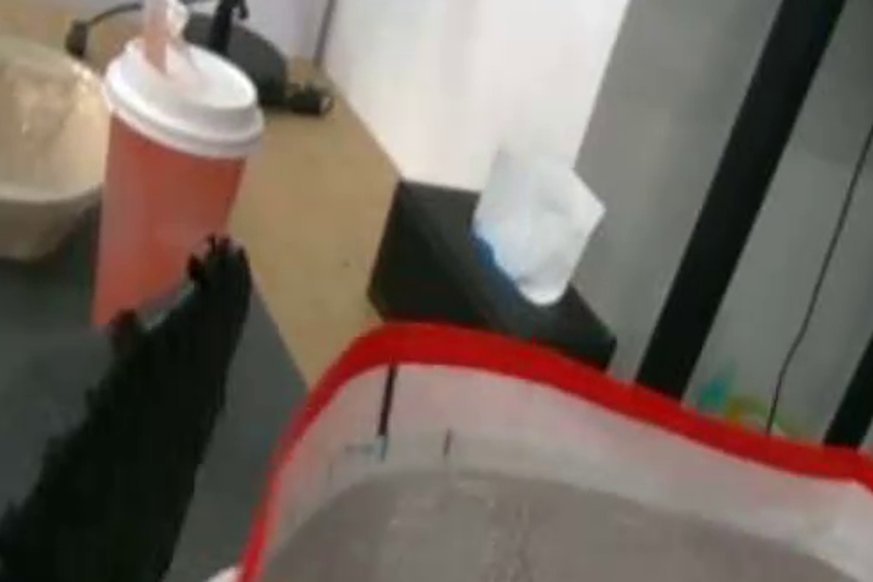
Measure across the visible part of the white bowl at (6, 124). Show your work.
Real size ≈ 17.3 cm
Edge pixels: (6, 39), (6, 258)
Apparent size = 258 - 39 = 219 px
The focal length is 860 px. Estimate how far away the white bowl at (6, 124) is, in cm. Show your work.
Depth = focal length * real size / apparent size = 860 * 17.3 / 219 = 67.9 cm
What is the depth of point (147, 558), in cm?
9.6
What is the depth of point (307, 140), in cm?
103.3
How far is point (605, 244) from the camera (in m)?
0.927
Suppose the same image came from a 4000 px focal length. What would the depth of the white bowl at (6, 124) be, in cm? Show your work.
Depth = focal length * real size / apparent size = 4000 * 17.3 / 219 = 316.0 cm
